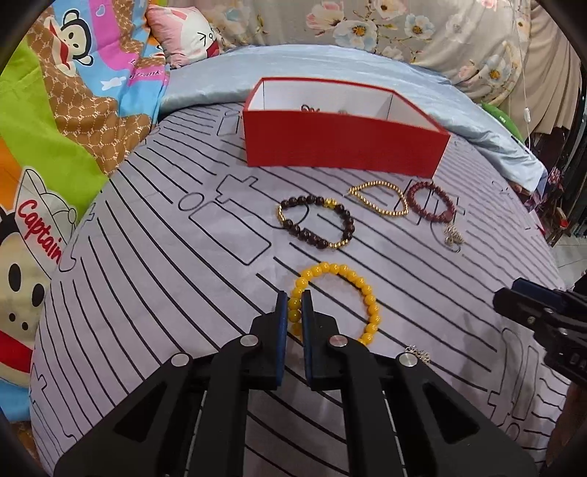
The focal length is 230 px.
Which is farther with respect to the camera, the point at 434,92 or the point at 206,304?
the point at 434,92

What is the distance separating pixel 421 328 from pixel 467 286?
68mm

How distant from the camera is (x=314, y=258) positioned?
0.166 meters

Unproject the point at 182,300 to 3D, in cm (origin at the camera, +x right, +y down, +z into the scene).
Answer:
(-7.8, 4.3, 14.0)

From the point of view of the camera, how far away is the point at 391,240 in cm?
17.9

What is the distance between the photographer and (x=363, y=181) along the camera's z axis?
0.735 ft

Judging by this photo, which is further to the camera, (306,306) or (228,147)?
(228,147)

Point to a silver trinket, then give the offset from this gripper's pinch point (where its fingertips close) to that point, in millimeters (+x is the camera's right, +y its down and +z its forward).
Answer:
[453,235], offset (160, -38, 54)

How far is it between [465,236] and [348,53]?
3.432ft

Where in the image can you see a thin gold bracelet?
(380, 200)

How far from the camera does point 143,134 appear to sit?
1.030 ft

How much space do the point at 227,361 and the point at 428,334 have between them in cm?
13.9

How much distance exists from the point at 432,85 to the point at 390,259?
3.329 feet

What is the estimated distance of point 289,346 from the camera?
0.416ft

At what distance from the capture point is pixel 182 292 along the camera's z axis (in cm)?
14.3

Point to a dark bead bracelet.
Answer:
(317, 226)

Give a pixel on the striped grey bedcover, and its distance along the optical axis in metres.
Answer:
(154, 279), 0.146 metres

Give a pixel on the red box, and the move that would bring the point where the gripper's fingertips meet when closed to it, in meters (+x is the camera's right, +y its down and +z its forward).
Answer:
(345,141), offset (0.052, -0.132, 0.078)

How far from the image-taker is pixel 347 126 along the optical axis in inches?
7.63

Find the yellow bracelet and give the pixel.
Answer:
[336, 305]

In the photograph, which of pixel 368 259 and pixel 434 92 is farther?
pixel 434 92

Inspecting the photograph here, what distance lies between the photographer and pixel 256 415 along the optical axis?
0.098 meters

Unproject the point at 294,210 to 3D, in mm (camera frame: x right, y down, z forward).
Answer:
(1, -24, 195)
